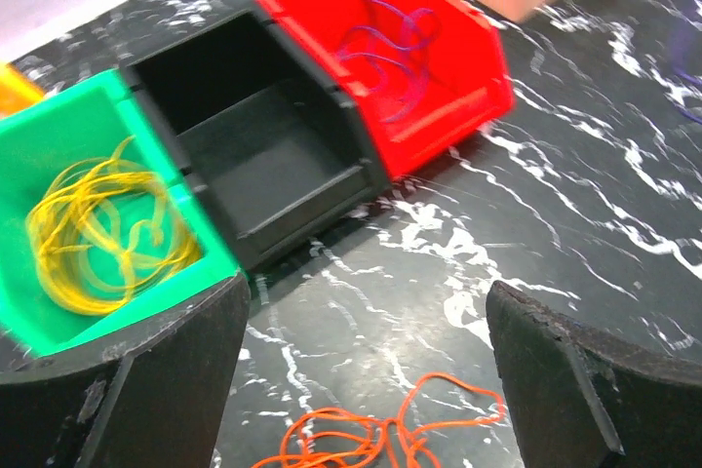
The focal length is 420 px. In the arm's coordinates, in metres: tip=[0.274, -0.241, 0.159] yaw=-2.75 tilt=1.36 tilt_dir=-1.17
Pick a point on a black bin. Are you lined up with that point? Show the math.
Black bin: at (255, 119)
Spot straight below the gripper: (376, 366)
Offset right in the image ≈ -0.107 m
Offset up in the image ≈ 0.213 m
Image right, in the arm's axes = (cos(yaw), sin(yaw)) = (cos(-2.75), sin(-2.75)) = (-0.924, -0.382)
Image up, in the arm's axes = (-sin(yaw), cos(yaw)) = (0.382, -0.924)
Move = offset right × image right + offset up × image up = -0.107 × (-0.924, -0.382) + 0.213 × (0.382, -0.924) = (0.180, -0.156) m
New position = tip + move = (0.274, -0.241) + (0.180, -0.156) = (0.454, -0.397) m
Distance to move = √(0.180² + (-0.156)²) = 0.238 m
Lined up (within 0.02 m)? 0.238 ≥ 0.02, so no
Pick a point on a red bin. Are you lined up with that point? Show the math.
Red bin: at (408, 53)
Spot straight below the gripper: (376, 366)
Offset right in the image ≈ 0.031 m
Offset up in the image ≈ 0.278 m
Image right, in the arm's axes = (cos(yaw), sin(yaw)) = (cos(-2.75), sin(-2.75)) = (-0.924, -0.382)
Image up, in the arm's axes = (-sin(yaw), cos(yaw)) = (0.382, -0.924)
Move = offset right × image right + offset up × image up = 0.031 × (-0.924, -0.382) + 0.278 × (0.382, -0.924) = (0.078, -0.269) m
New position = tip + move = (0.274, -0.241) + (0.078, -0.269) = (0.352, -0.510) m
Distance to move = √(0.078² + (-0.269)²) = 0.280 m
Lined up (within 0.02 m)? 0.280 ≥ 0.02, so no
